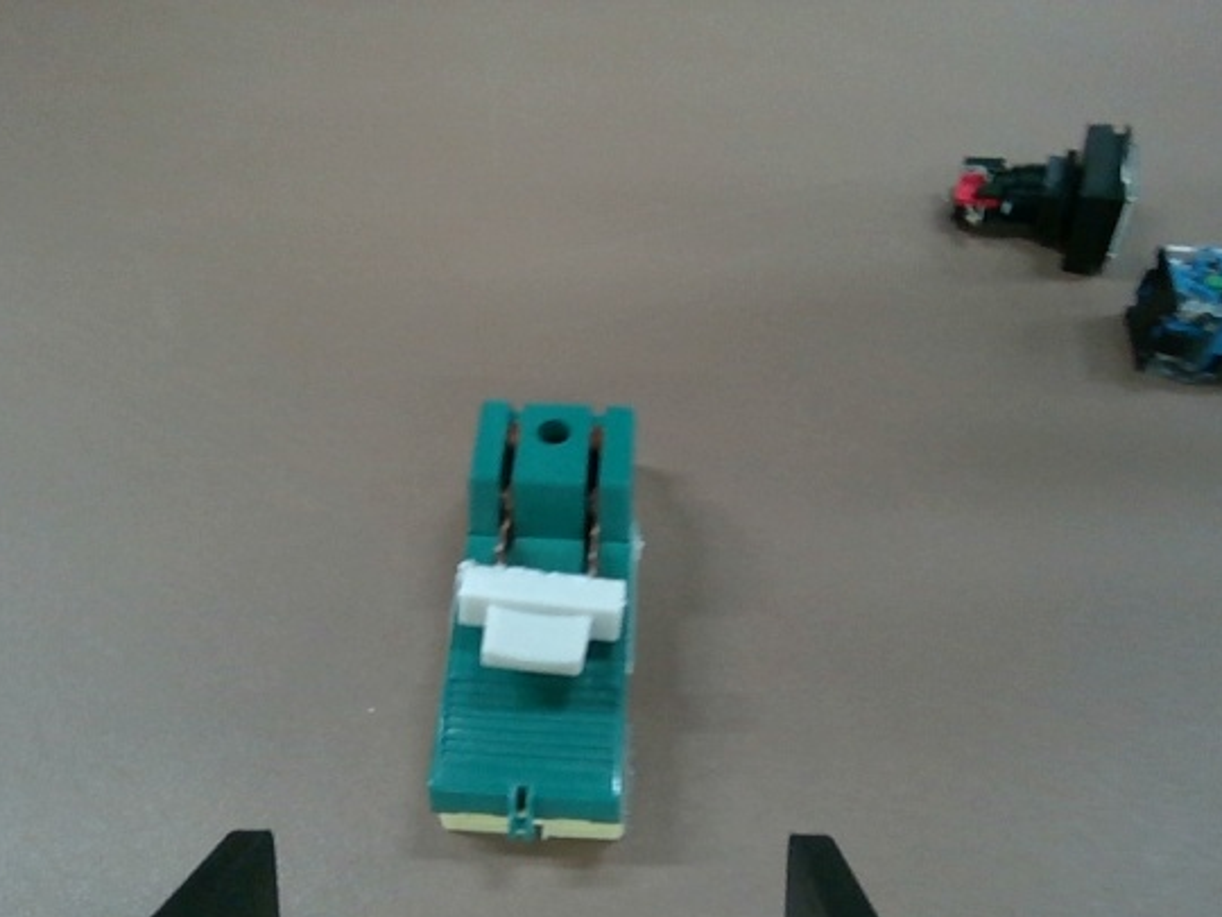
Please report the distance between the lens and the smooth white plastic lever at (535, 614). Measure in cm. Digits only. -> 19.5
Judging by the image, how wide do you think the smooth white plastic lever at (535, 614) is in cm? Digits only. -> 2.3
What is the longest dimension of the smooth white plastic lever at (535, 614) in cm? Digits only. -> 3.8
